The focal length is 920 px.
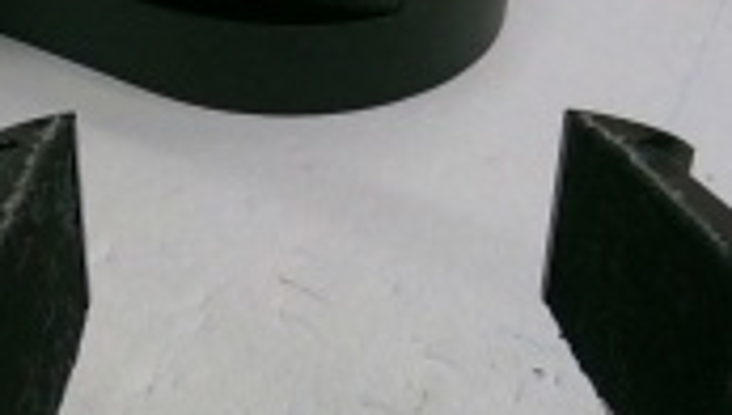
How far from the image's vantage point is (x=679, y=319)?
0.093 m

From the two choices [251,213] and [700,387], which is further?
[251,213]

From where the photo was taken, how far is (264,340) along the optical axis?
7.95 inches

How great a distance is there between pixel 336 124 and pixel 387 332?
7.8 centimetres

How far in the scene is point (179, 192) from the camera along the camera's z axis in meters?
0.238

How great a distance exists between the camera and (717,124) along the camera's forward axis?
27.9cm

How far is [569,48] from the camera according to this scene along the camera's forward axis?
305 mm

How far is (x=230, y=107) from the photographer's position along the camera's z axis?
0.866 ft

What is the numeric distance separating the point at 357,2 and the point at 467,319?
0.318 ft

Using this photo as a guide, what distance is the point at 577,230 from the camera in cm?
11.4

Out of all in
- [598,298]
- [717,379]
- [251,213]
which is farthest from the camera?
[251,213]

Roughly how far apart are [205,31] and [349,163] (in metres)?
0.053

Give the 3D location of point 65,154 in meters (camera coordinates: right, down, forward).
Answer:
(-0.039, -0.007, 0.114)

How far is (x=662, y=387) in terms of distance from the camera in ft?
0.313

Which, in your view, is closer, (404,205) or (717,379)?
(717,379)

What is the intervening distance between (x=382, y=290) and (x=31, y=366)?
0.130m

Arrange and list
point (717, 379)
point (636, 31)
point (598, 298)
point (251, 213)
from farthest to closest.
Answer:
1. point (636, 31)
2. point (251, 213)
3. point (598, 298)
4. point (717, 379)

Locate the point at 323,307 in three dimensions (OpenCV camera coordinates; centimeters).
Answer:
(-1.0, 2.3, 21.1)

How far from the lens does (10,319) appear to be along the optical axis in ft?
0.283

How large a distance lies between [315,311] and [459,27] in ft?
0.347

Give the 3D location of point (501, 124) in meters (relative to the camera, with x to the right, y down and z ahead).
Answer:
(0.037, -0.023, 0.271)

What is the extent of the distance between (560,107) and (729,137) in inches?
1.83
